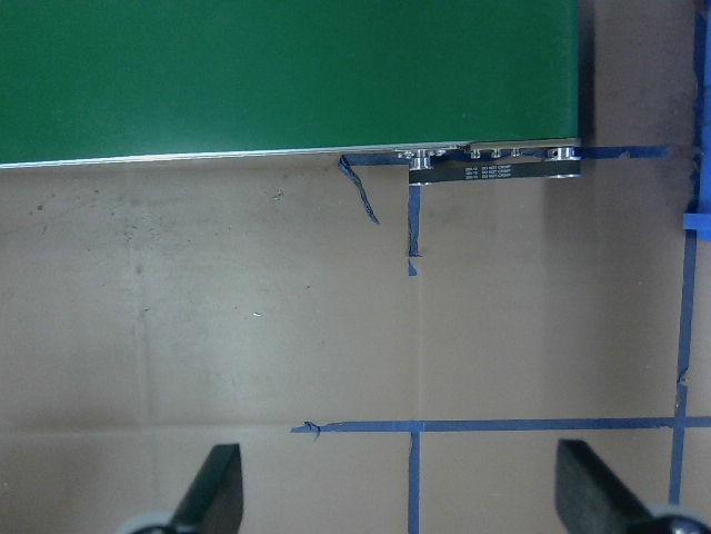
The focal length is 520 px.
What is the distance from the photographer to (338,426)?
47.3 centimetres

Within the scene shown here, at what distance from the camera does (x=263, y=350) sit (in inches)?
18.37

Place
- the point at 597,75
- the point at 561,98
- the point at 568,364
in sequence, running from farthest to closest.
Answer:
the point at 568,364, the point at 597,75, the point at 561,98

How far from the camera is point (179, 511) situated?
4.43 inches

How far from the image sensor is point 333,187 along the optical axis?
1.469 feet

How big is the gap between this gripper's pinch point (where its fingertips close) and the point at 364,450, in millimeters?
334

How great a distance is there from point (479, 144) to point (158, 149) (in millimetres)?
231

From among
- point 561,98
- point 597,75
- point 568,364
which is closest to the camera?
point 561,98

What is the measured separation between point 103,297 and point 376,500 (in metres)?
0.310

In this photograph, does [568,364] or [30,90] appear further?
[568,364]

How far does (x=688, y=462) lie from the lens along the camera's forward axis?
468 mm

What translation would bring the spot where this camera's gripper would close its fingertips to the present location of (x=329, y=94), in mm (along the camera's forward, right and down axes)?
(210, -32, -182)

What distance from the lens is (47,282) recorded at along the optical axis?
0.464 meters

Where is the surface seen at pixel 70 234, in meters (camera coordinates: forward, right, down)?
(0.458, -0.255, -0.029)

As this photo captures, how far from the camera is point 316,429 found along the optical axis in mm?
474

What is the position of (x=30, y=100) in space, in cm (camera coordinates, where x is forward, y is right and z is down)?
(37.7, -24.0, -12.2)

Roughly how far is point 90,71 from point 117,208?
12.2 cm

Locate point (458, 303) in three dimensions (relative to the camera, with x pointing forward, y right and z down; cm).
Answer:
(45.7, 8.9, 3.2)

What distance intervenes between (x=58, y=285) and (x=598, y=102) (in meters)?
0.497

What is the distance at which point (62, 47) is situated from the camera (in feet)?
1.225

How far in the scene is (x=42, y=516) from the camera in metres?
0.491

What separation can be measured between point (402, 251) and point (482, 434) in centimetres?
18.2

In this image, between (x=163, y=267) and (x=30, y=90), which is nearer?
(x=30, y=90)

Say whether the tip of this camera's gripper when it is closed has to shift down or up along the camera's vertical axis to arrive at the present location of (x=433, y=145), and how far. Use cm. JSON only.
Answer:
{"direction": "up", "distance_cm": 14.5}

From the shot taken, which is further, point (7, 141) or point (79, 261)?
point (79, 261)

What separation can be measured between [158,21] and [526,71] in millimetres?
265

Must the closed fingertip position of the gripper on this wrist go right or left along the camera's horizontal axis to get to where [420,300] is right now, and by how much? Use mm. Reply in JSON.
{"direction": "right", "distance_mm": 44}
